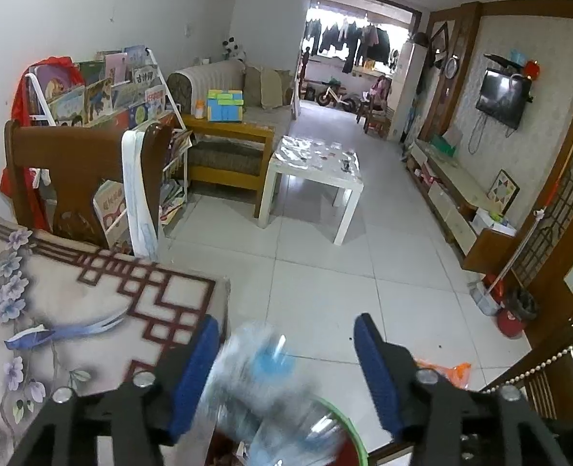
Where in the image can you see a patterned cloth?
Answer:
column 63, row 289
Which has the larger distance to the camera, the spot at pixel column 336, row 339 or the wooden chair located at column 83, row 173?
Answer:
spot at pixel column 336, row 339
Where in the image can you see the white side table?
Answer:
column 314, row 173
Point to a bookshelf.
Answer:
column 107, row 87
Which sits closer to the camera, the spot at pixel column 172, row 223 or the spot at pixel column 92, row 88, in this frame?
Answer:
spot at pixel column 92, row 88
From this vantage point, how far off is the spot at pixel column 479, row 38 (feet)? A rough figure will do. Leave out the unit.
Answer:
8
